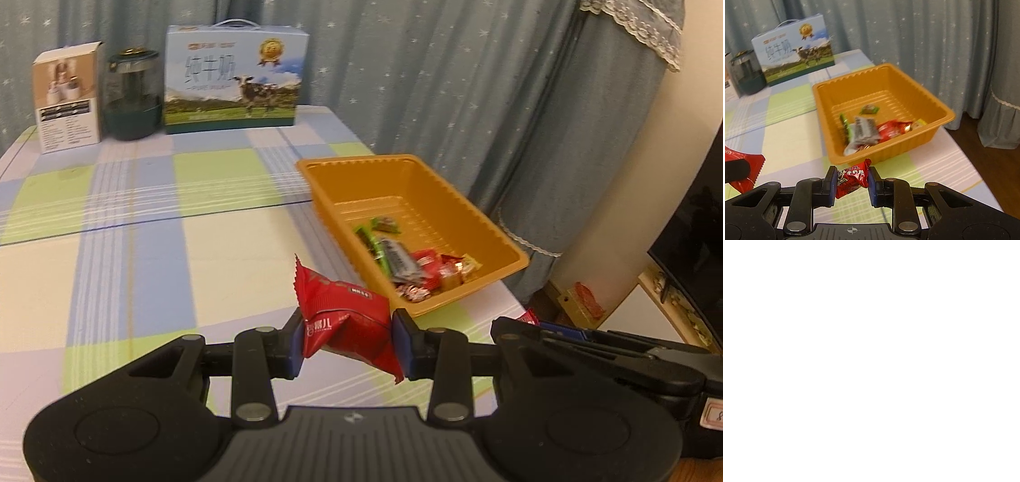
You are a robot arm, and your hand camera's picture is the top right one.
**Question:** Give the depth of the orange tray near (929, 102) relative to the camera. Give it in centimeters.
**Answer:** 35.3 cm.

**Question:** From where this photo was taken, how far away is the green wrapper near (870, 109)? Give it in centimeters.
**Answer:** Maybe 43.1 cm.

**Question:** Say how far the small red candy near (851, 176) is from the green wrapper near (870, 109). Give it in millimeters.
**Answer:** They're about 304 mm apart.

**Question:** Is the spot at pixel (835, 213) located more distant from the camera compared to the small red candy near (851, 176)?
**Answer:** yes

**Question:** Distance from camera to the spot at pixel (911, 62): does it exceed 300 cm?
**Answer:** no

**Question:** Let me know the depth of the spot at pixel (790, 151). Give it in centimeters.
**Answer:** Depth: 37.5 cm.

